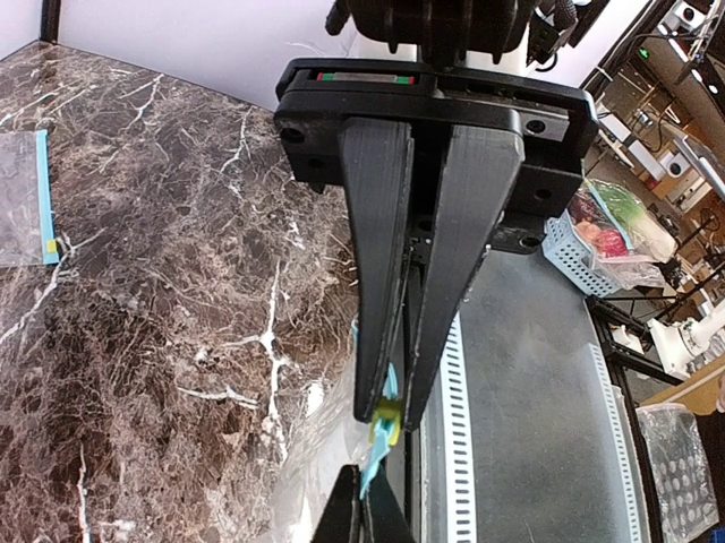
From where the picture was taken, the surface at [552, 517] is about 14.3 in away.
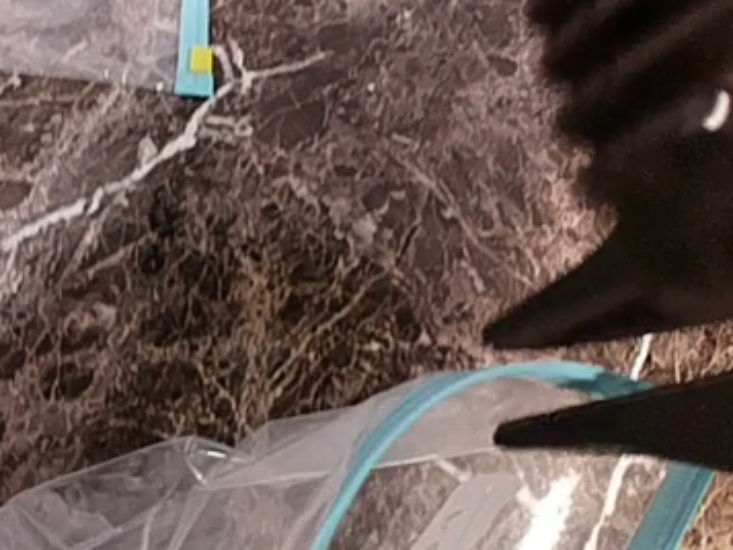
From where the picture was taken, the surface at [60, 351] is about 9.3 in away.
